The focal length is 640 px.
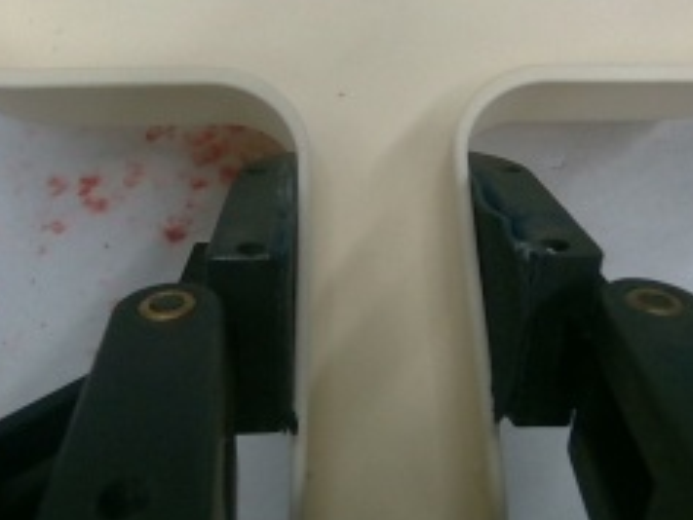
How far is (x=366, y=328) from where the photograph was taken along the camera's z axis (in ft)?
0.335

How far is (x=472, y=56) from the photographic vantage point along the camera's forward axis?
0.110 m

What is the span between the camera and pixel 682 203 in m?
0.133

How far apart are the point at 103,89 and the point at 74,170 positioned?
48 millimetres

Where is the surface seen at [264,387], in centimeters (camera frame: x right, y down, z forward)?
(-1.0, 1.6, 8.0)

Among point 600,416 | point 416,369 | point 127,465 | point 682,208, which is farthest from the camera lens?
point 682,208

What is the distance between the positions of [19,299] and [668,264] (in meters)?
0.135

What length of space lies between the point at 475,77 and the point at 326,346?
0.053m

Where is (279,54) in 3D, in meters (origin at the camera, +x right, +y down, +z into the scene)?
(-0.012, -0.036, 0.110)

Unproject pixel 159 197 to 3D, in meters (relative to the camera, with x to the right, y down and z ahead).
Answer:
(-0.040, -0.013, 0.134)

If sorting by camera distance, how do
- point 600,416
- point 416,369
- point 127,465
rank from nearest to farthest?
point 127,465 < point 600,416 < point 416,369

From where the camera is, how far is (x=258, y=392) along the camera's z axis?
80 millimetres

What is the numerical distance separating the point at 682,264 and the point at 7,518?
0.417ft

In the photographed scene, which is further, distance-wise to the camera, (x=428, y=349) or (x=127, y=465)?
(x=428, y=349)

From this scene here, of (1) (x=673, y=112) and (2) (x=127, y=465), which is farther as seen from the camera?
(1) (x=673, y=112)

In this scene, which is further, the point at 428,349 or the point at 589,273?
the point at 428,349

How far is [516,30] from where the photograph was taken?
111mm

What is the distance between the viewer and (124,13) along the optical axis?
11.2 cm

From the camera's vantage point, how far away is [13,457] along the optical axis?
63mm

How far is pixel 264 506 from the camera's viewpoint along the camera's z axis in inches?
5.03

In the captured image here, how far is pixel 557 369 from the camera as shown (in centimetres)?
7.7

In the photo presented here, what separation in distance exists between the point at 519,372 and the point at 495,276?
0.013 m

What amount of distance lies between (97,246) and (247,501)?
0.061 metres
